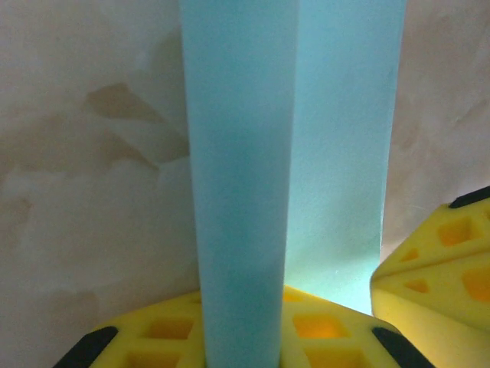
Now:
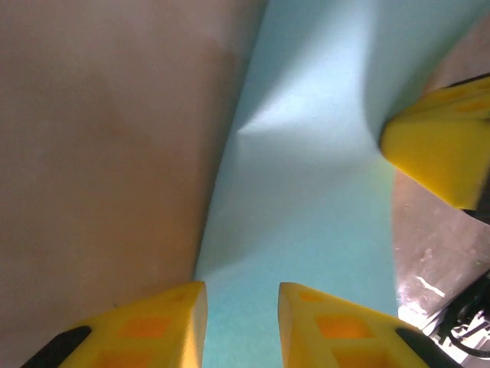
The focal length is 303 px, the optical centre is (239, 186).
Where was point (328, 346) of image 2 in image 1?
on the gripper
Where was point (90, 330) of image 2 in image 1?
on the gripper
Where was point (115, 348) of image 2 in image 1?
on the gripper
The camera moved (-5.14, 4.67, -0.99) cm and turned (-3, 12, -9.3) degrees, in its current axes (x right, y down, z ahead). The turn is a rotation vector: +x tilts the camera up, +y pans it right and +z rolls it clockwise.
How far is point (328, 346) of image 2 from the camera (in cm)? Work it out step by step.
Same point in image 1: it moves with the camera, so can't triangulate
Estimated depth ≈ 5.9 cm
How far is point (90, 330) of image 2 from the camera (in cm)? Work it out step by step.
Same point in image 1: it moves with the camera, so can't triangulate
Estimated depth ≈ 6.4 cm
